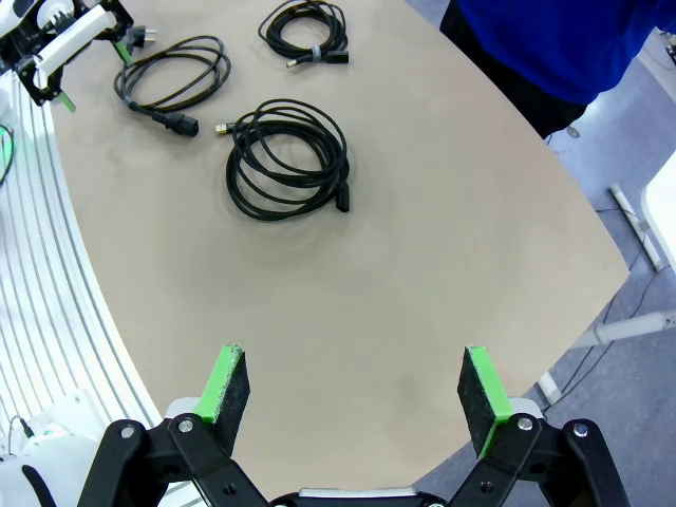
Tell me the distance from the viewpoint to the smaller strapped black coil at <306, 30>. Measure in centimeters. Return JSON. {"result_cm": 50.2}
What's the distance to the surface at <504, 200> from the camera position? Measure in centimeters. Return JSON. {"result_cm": 44.6}
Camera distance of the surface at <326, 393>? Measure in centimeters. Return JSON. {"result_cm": 36.2}
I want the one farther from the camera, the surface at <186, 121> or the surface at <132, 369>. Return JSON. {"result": "surface at <132, 369>"}
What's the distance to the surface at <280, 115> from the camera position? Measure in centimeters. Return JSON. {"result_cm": 43.3}
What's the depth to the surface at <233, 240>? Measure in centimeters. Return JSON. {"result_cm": 39.7}
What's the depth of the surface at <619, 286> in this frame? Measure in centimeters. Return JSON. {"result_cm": 43.0}
